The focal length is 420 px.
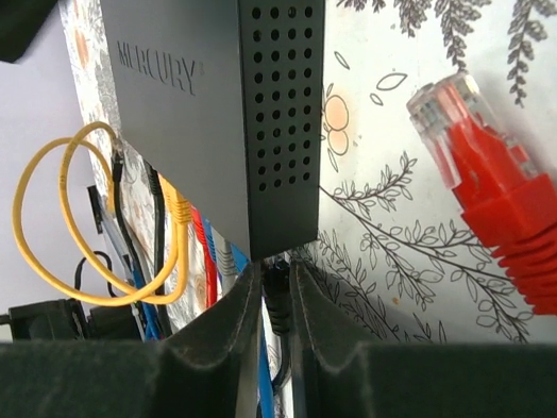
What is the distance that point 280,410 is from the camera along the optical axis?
20.2cm

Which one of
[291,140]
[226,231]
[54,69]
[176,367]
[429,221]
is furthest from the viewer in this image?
[54,69]

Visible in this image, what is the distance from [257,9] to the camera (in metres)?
0.100

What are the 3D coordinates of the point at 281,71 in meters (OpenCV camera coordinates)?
(0.001, -0.035, 0.108)

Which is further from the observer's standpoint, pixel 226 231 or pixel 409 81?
pixel 226 231

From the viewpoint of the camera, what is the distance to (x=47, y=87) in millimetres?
616

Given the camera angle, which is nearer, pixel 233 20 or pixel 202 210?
pixel 233 20

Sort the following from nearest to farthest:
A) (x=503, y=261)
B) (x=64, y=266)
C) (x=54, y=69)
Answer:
1. (x=503, y=261)
2. (x=54, y=69)
3. (x=64, y=266)

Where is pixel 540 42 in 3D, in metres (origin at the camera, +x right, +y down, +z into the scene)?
(0.042, -0.027, 0.067)

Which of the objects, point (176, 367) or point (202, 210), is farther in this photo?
point (202, 210)

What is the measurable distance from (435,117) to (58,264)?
2.650 ft

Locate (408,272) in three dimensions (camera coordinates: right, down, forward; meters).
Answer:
(0.033, 0.016, 0.105)

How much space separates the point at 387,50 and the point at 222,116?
0.157 ft

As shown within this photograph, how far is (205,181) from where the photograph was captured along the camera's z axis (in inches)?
5.66

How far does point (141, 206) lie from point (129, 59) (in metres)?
0.209

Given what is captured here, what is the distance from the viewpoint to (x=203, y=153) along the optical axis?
138 millimetres

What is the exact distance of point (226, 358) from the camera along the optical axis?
0.065m

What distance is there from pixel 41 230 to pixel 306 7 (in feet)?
2.404

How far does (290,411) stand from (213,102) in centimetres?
14.6

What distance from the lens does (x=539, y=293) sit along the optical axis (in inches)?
2.66

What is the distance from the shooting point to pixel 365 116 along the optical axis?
0.346ft

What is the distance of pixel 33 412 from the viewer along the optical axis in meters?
0.030

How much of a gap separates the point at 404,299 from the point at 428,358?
3.17 inches
